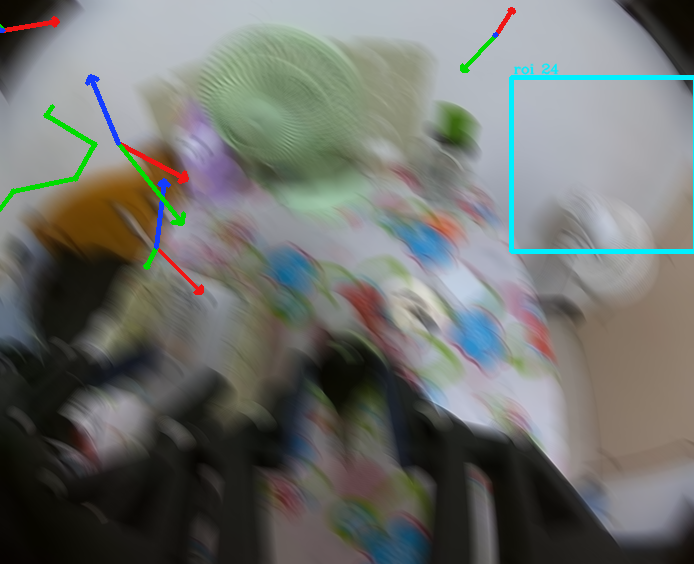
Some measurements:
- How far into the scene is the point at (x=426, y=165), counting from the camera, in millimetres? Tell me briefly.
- The camera is 413 millimeters from the point at (x=426, y=165).
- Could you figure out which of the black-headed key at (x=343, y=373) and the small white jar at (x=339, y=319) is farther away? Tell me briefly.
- It's the small white jar.
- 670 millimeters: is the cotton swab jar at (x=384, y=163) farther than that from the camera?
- No
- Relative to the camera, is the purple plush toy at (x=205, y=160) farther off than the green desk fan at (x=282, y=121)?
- Yes
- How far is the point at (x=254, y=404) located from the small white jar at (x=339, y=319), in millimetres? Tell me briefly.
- It's about 150 millimeters.
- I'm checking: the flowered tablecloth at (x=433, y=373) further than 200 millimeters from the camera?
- Yes
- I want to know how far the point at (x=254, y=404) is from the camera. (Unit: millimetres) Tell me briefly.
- Looks like 295 millimeters.
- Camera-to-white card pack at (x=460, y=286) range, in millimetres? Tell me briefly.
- Roughly 336 millimeters.
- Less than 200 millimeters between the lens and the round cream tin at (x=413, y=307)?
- No
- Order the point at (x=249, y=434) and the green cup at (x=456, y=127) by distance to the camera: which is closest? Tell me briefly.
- Looks like the point at (x=249, y=434).
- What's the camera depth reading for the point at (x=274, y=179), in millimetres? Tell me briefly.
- 530 millimeters or so.
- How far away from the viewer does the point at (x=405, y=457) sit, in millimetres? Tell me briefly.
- Close to 64 millimeters.
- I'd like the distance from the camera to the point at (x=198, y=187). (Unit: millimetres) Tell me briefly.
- Its depth is about 457 millimeters.
